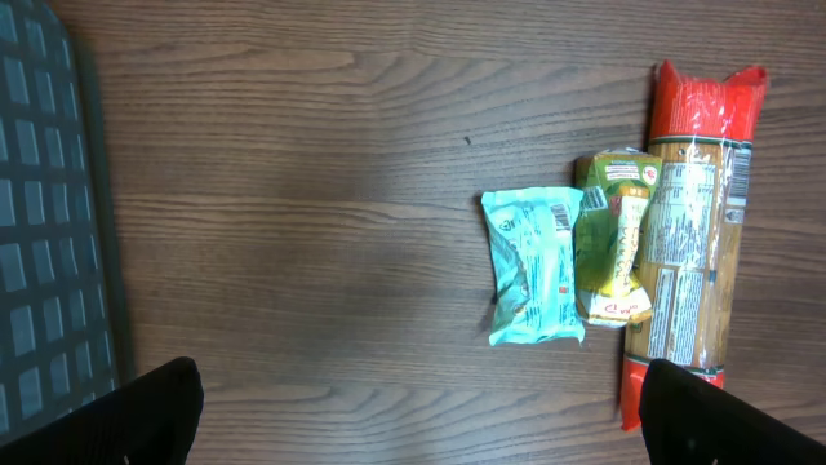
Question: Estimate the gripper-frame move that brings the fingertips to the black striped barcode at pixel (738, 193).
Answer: right by 255 millimeters, down by 43 millimeters, forward by 238 millimeters

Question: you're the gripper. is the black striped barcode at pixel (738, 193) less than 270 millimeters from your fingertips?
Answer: no

